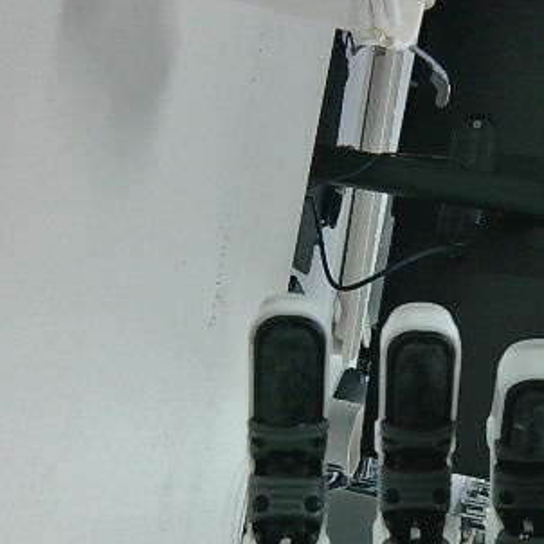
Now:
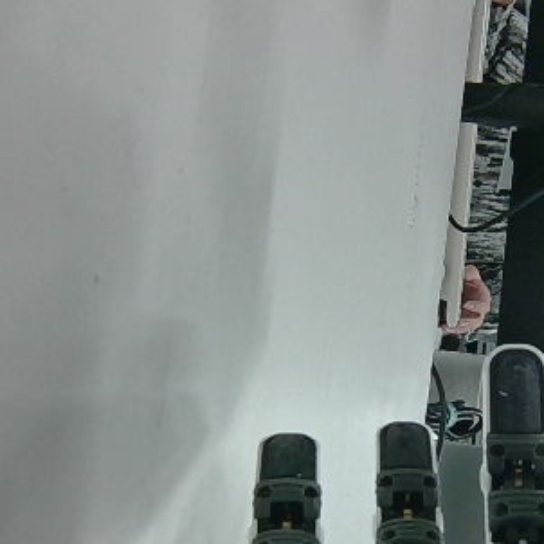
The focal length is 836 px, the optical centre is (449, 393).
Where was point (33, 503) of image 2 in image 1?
out of view
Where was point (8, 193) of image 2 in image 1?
out of view
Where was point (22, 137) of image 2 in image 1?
out of view
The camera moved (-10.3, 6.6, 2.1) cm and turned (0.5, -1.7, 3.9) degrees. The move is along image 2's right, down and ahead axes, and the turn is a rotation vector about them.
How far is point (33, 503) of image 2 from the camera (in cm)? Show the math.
Match in image 1: out of view, so can't triangulate
Depth by eye: about 15.5 cm
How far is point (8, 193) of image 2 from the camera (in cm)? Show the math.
Match in image 1: out of view, so can't triangulate
Depth by eye: about 13.6 cm
